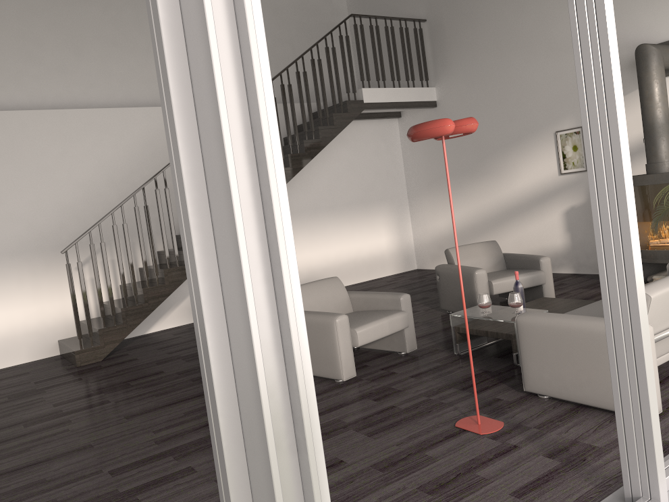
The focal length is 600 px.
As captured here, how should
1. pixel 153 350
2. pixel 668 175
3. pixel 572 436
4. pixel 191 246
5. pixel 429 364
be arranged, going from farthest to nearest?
pixel 153 350
pixel 668 175
pixel 429 364
pixel 572 436
pixel 191 246

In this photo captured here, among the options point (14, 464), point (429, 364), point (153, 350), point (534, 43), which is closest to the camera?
point (14, 464)

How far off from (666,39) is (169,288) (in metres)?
6.37

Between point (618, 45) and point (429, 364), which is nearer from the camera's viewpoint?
point (429, 364)

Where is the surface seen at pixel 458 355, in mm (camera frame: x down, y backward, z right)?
(871, -5060, 1036)

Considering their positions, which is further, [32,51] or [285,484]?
[32,51]

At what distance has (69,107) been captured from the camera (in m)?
8.36

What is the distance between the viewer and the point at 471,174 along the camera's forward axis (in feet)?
30.5

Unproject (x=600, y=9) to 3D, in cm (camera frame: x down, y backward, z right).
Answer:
(-92, -225, 101)

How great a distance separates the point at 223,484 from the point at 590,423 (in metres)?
2.59

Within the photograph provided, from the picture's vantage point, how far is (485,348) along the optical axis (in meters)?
5.13

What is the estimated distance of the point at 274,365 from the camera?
1.43 m

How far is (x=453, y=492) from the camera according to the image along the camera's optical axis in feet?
9.34

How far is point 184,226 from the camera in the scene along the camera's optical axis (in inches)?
56.0

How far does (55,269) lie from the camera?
289 inches

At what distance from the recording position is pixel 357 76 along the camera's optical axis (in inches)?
440

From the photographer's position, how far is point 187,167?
1389 mm

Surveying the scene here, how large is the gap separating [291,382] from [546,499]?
5.90 feet

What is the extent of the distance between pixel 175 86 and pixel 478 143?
8.20 metres

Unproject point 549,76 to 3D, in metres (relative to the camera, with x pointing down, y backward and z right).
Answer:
(-2.32, -7.89, 2.86)

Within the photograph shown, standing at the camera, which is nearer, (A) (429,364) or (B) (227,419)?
(B) (227,419)

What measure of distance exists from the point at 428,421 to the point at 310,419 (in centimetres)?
242

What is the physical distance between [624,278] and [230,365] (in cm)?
167
